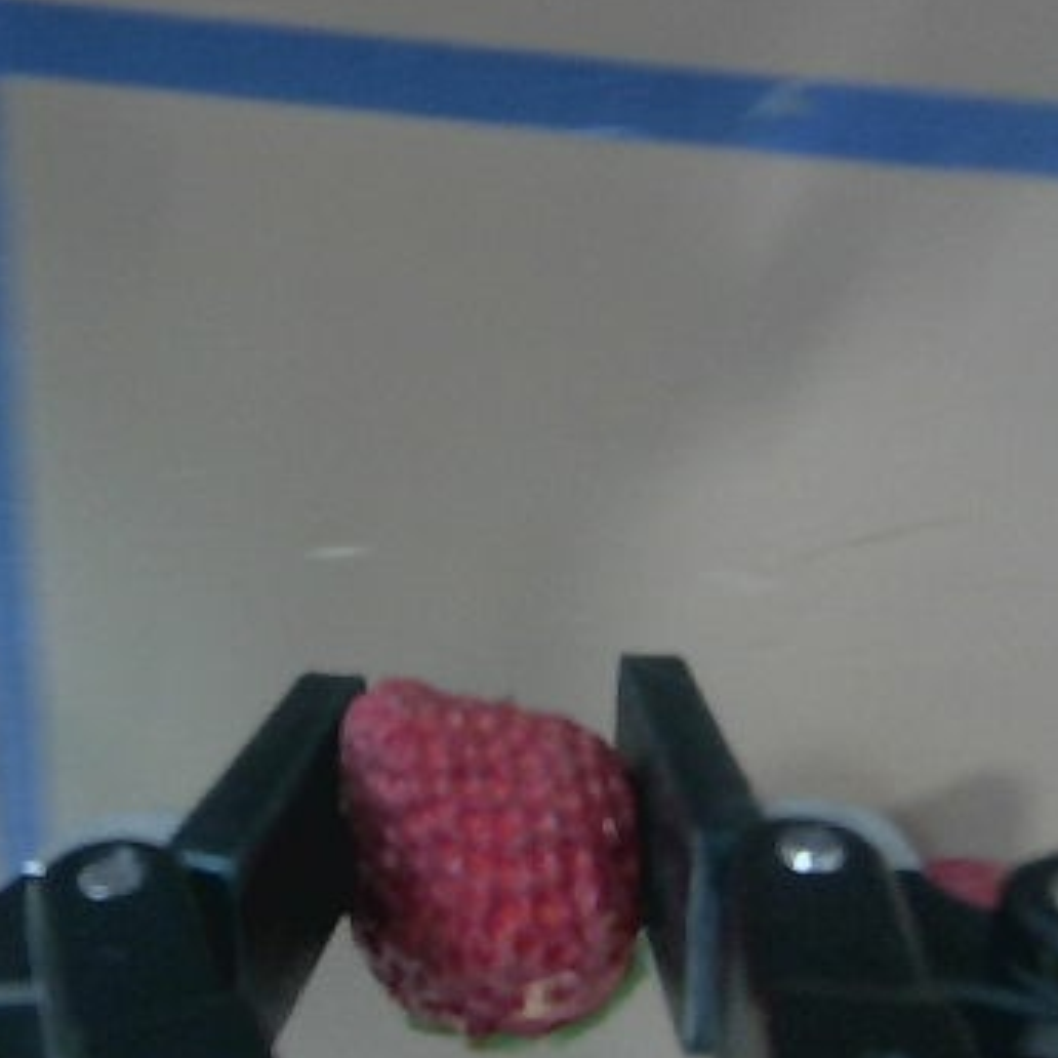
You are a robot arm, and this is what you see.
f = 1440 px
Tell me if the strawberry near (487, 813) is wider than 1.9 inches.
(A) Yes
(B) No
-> (B) No
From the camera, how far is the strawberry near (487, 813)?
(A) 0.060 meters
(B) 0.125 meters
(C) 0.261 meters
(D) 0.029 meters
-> (B) 0.125 meters
